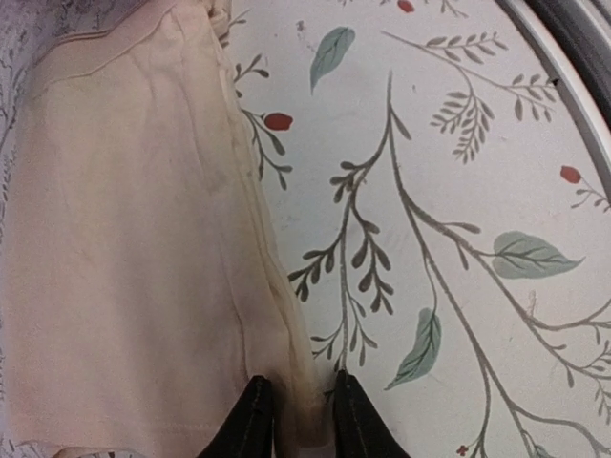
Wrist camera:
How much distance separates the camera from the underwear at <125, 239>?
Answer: 11.7 cm.
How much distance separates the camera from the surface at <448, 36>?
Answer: 9.8 cm.
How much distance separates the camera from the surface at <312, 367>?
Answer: 9.7 cm.
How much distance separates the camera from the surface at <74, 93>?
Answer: 14.1 cm.
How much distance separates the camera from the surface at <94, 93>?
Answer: 13.6 cm.
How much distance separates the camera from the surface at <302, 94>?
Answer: 11.1 cm.
